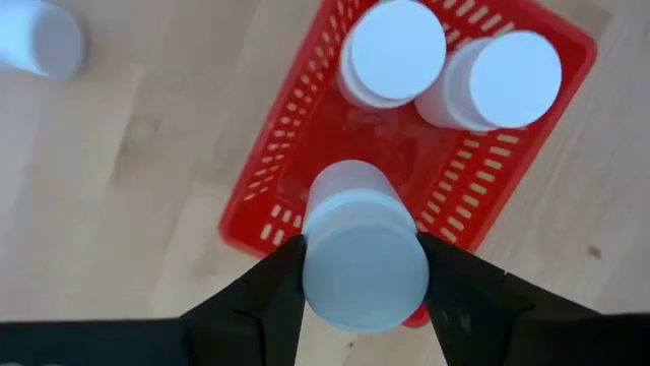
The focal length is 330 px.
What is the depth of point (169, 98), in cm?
19.1
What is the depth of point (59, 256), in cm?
21.1
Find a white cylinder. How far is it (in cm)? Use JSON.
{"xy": [367, 265], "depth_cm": 8.9}
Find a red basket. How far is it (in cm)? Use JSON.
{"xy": [454, 171], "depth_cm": 18.9}
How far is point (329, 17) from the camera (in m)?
0.14
